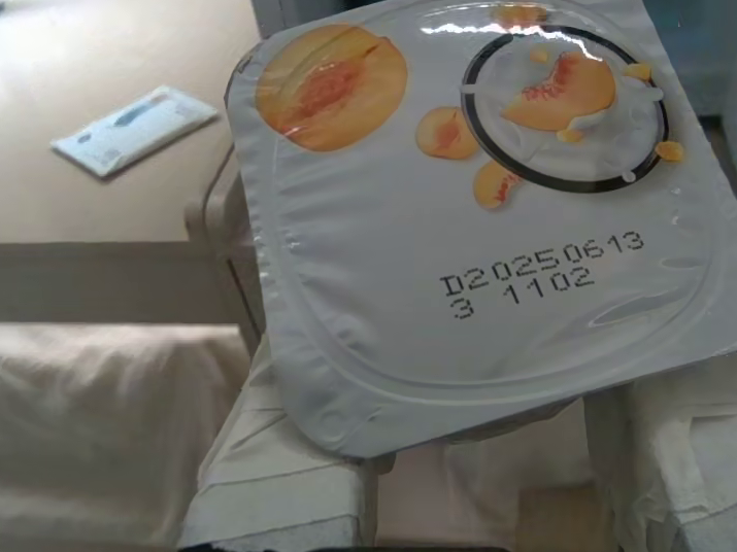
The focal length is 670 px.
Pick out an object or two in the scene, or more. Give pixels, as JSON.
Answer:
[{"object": "cup", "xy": [497, 204]}]

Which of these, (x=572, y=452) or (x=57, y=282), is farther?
(x=572, y=452)

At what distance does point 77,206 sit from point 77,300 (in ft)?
0.259

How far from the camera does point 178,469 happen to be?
87.4 cm

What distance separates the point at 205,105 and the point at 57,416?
506 millimetres

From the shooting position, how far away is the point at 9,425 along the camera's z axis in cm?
93.3

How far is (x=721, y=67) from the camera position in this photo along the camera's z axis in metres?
0.475

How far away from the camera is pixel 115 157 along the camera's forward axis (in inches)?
23.02

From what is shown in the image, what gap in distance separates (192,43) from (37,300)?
0.343 m

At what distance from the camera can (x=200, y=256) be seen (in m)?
0.513

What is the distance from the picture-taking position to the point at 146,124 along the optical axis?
0.623 m

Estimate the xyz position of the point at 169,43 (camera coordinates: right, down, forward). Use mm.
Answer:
(-224, -263, 768)

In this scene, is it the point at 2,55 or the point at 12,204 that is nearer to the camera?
the point at 12,204

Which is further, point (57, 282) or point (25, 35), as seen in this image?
point (25, 35)

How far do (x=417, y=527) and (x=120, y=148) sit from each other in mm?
568

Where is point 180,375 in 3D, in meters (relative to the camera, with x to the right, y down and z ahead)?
(-0.225, 0.120, 0.826)

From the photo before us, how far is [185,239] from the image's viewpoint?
0.502 m

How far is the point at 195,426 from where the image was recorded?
0.844 metres
